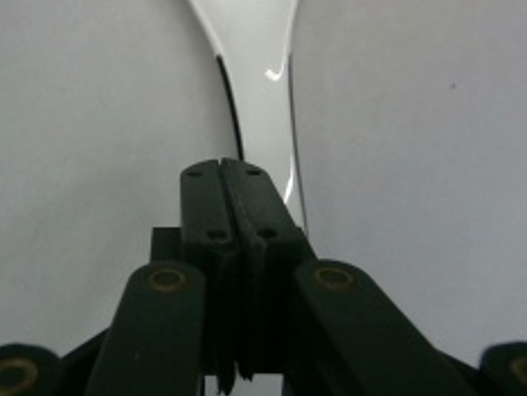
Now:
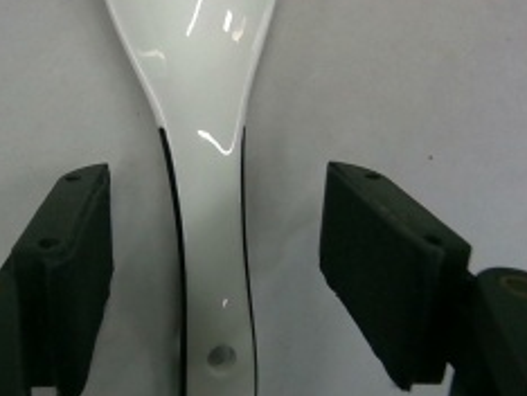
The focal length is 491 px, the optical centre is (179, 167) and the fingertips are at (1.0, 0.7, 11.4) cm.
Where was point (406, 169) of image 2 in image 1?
[431, 97]
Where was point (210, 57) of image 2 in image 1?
out of view
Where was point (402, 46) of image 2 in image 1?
out of view
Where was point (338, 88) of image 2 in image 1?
[369, 25]
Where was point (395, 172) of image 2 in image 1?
[421, 99]
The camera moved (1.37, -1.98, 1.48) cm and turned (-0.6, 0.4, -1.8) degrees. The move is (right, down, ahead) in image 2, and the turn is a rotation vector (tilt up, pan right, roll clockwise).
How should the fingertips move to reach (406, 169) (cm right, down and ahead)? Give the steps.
Same point in image 1: (431, 97)
Lens distortion: small
Without the rotation = (431, 97) rotated by (0.6, -0.4, 1.8) degrees = (429, 100)
Shift in y = 100 - 169 = -69 px
Pixels from centre = 100 - 167 = -67 px
Depth = (focal length × move down - pixels from centre × move ahead) / shift = (491 × (-1.98) - (-67) × 1.48) / (-69) = (-972.18 - (-99.16)) / (-69) = -873.02 / (-69) = 12.7 cm
Right of the camera = (x - centre x) × depth / focal length = (406 - 179) × 12.7 / 491 = 5.9 cm
Down from the camera = (y - centre y) × depth / focal length = (169 - 167) × 12.7 / 491 = 0.1 cm
Offset = (right, down, depth) - fingertips = (5.9, 0.1, 12.7) - (1.0, 0.7, 11.4) = (4.9, -0.6, 1.3) cm
Between the fingers? maybe
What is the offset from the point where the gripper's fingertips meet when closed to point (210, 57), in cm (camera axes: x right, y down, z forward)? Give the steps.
Same point in image 1: out of view, so can't triangulate
Depth by eye ≈ 12.0 cm
Right of the camera = (x - centre x) × depth / focal length = (210 - 179) × 12.0 / 491 = 0.8 cm
Down from the camera = (y - centre y) × depth / focal length = (57 - 167) × 12.0 / 491 = -2.7 cm
Offset = (right, down, depth) - fingertips = (0.8, -2.7, 12.0) - (1.0, 0.7, 11.4) = (-0.2, -3.4, 0.6) cm
Between the fingers? no
